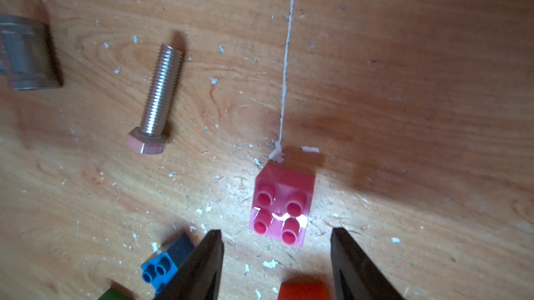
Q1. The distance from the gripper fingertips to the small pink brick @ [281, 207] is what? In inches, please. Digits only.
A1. 0.6

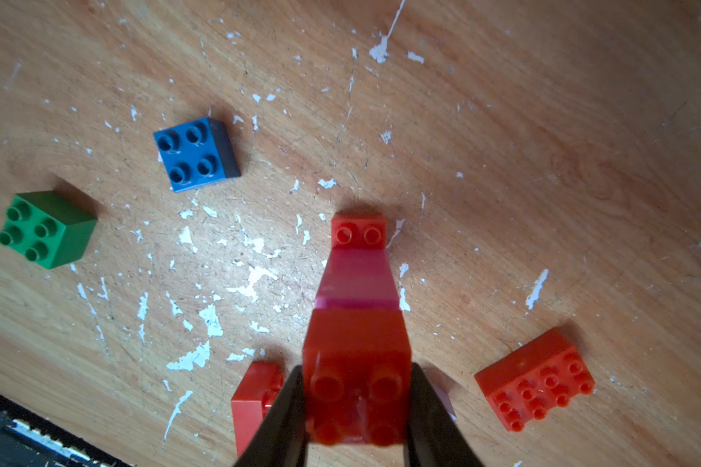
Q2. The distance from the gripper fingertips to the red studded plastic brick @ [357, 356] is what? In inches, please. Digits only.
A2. 1.3

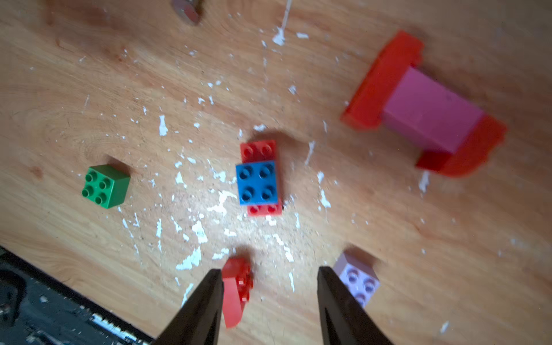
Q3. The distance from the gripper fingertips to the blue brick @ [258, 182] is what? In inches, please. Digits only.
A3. 2.8

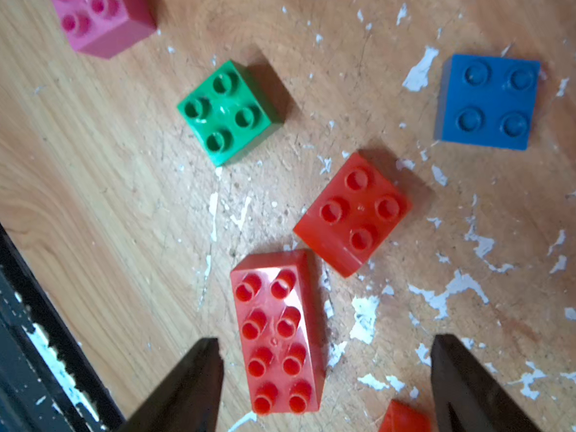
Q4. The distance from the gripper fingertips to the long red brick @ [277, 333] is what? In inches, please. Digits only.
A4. 2.2

